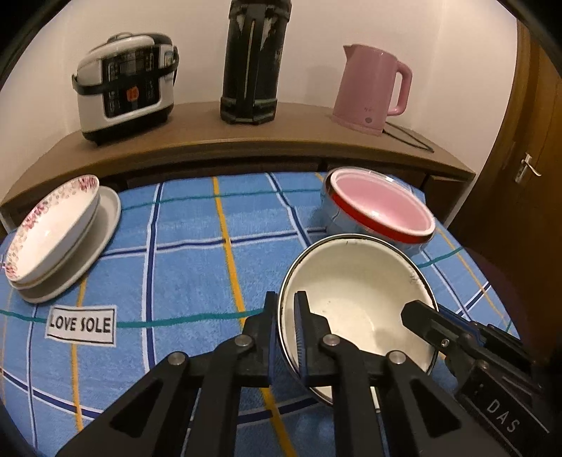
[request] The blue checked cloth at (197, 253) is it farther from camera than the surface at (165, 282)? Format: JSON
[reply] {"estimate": true}
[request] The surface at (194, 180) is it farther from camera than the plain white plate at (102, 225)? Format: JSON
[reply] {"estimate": true}
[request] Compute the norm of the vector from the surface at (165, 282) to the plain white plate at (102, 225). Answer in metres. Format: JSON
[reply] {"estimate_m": 0.131}
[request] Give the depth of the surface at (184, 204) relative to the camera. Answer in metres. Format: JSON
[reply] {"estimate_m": 0.236}
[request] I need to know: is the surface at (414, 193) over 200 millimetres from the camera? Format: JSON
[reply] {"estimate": true}
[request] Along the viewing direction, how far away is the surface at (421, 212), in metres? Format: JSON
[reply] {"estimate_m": 0.200}
